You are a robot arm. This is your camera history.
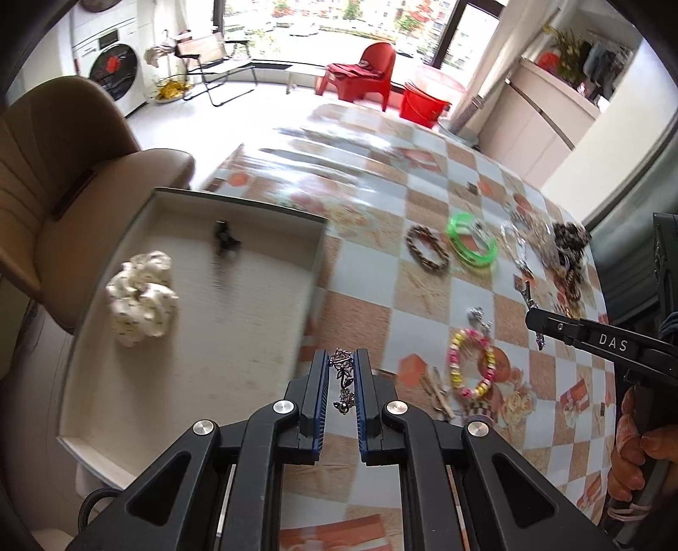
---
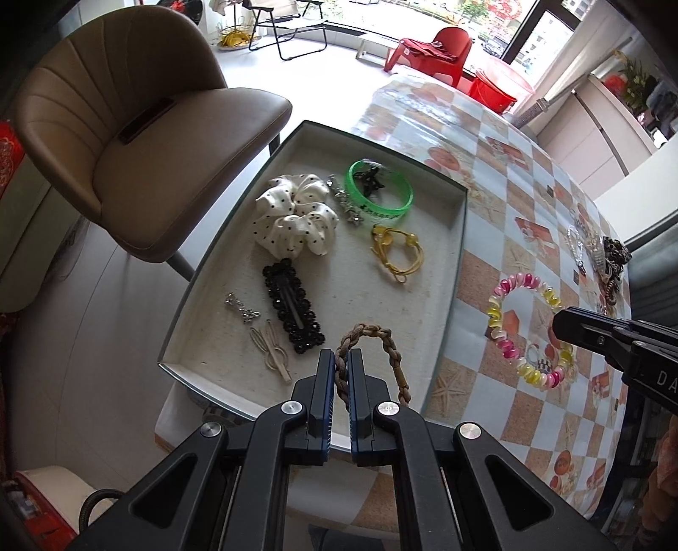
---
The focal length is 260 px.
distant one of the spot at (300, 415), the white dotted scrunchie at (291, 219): the white dotted scrunchie at (291, 219)
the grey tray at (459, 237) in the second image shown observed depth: 0.25 m
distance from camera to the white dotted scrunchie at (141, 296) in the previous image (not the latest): 0.18 m
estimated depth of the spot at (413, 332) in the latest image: 0.24 m
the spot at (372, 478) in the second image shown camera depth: 0.19 m
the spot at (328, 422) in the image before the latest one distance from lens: 0.20 m
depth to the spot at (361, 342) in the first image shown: 0.24 m
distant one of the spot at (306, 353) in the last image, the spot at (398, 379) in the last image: the spot at (306, 353) in the last image
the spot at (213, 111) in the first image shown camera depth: 1.31 m
